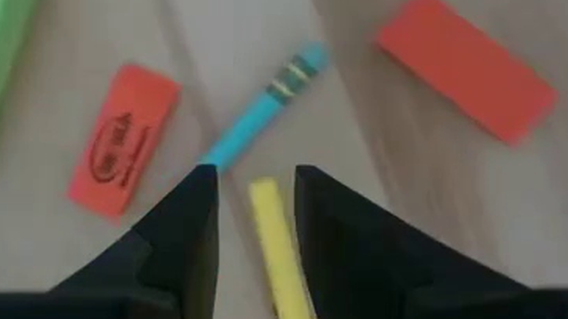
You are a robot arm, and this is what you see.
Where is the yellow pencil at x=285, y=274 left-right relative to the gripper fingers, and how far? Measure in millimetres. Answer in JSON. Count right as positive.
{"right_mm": 12}

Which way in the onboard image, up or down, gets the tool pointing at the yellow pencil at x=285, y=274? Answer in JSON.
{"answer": "down"}

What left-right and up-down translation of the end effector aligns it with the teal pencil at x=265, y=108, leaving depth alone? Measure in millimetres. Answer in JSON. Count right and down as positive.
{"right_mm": 6, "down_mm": 0}

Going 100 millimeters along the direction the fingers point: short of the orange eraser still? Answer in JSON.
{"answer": false}

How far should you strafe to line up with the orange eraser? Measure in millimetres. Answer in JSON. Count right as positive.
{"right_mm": -38}

